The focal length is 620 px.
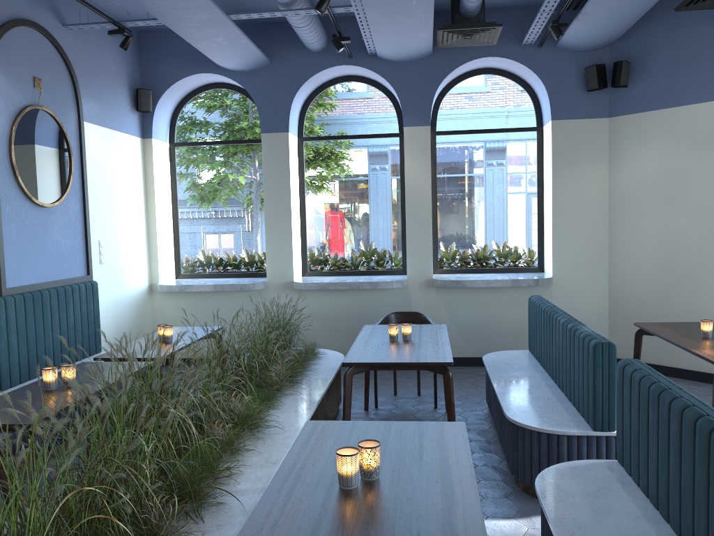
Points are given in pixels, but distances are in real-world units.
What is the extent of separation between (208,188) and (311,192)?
1.29 m

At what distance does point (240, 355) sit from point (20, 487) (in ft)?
7.39

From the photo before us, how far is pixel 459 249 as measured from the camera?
736cm

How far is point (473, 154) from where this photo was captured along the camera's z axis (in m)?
7.26

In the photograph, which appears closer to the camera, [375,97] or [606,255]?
[606,255]

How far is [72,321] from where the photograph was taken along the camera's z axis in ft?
18.2

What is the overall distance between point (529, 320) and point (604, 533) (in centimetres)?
326

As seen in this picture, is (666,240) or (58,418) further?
(666,240)

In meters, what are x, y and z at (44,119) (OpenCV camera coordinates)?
(-2.68, -1.27, 5.29)

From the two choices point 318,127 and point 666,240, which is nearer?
point 666,240

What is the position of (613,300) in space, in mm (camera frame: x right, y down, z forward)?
(2777, 350, 6683)

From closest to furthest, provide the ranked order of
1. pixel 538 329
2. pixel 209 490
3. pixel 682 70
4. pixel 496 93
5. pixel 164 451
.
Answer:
pixel 209 490
pixel 164 451
pixel 538 329
pixel 682 70
pixel 496 93

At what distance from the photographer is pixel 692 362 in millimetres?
6083

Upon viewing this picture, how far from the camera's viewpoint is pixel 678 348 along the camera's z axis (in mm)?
6179

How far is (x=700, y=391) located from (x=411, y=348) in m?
3.19

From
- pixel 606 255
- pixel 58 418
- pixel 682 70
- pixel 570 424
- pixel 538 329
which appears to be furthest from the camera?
pixel 606 255

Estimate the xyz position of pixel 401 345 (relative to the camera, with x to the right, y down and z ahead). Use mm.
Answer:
(320, 553, 4395)

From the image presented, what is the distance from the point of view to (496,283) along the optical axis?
6.56m

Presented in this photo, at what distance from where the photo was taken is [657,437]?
2446mm

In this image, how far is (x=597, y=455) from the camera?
3445 mm

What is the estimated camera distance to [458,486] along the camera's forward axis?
204cm

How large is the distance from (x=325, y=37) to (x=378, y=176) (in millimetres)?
1689

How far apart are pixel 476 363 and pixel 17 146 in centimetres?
495
